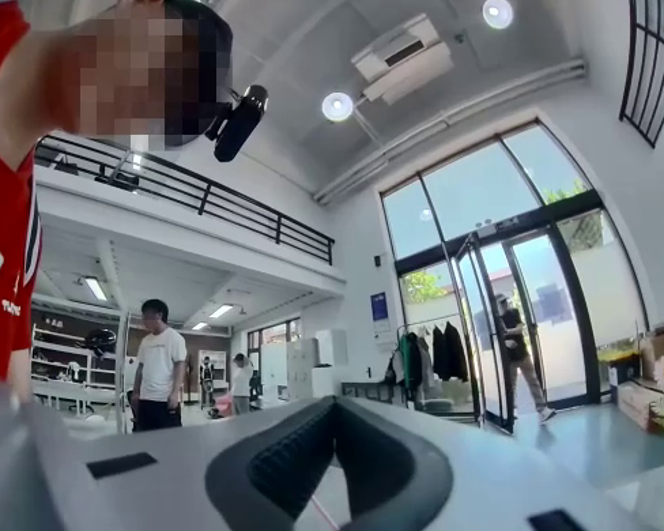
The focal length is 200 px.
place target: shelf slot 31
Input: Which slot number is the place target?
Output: The place target is shelf slot 31.
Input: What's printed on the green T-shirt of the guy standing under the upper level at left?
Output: His T-shirt is white, not green.
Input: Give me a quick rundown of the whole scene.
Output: It's a bright, high-ceilinged indoor space with a railed upper level on the left and tall glass windows and doors on the right. Several people are around, including one close to the camera with a pixelated face. A dark, padded gripper is at the bottom of the frame.
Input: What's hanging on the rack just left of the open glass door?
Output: Those are clothes, including some dark jackets.
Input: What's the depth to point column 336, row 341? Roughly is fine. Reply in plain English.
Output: Along the camera's viewing axis, point column 336, row 341 is 11 feet out.
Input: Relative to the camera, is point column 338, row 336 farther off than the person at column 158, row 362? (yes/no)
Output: Yes
